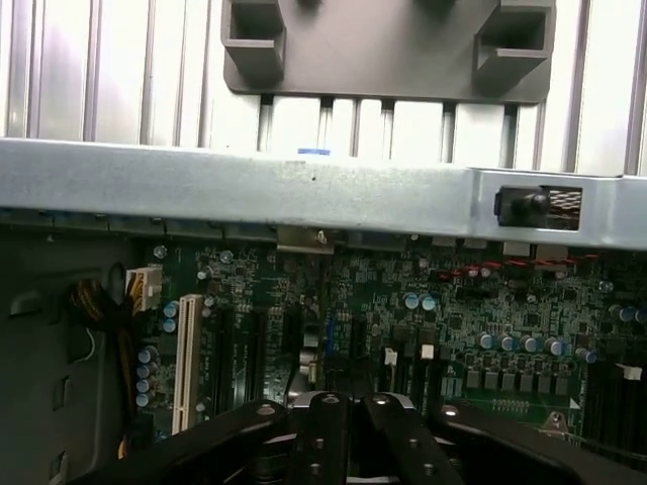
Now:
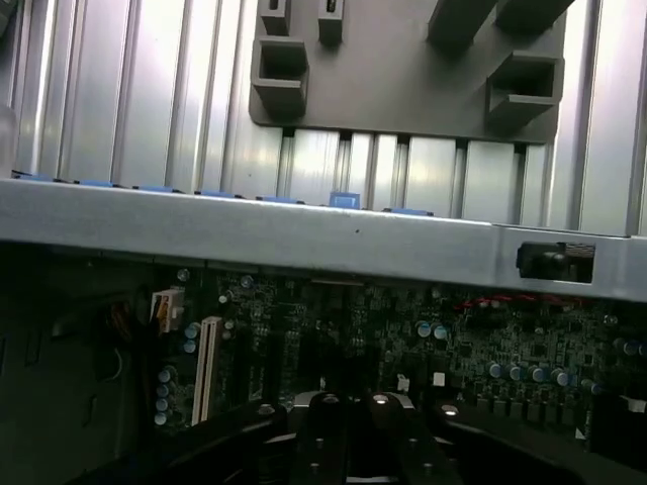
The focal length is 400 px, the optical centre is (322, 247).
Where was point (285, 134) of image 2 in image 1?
[263, 102]
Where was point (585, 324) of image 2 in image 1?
[580, 291]
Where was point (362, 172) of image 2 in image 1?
[345, 140]
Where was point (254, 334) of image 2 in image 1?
[236, 311]
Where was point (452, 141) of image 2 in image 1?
[439, 105]
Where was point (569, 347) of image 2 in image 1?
[563, 315]
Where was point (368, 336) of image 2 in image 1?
[354, 310]
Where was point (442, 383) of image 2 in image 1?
[431, 355]
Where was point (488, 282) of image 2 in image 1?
[463, 232]
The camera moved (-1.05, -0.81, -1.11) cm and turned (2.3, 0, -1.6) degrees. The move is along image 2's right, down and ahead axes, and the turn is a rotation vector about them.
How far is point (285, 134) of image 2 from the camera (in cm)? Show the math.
Match in image 1: (263, 102)
Lens distortion: small
With the camera's turn undone = (263, 102) rotated by (-2.3, 0, 1.6) degrees = (268, 118)
Disparity in x = 268 − 285 = -17 px
Pixels from centre = 268 − 322 = -54 px
Depth = (focal length × move right − pixels from centre × move ahead) / disparity = (400 × (-1.05) − (-54) × (-1.11)) / (-17) = (-420 − 59.94) / (-17) = -479.94 / (-17) = 28.2 cm
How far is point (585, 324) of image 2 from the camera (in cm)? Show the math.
Match in image 1: (580, 291)
Lens distortion: small
With the camera's turn undone = (580, 291) rotated by (-2.3, 0, 1.6) degrees = (580, 315)
Disparity in y = 315 − 324 = -9 px, too small to triangulate
Depth by eye ≈ 24.7 cm
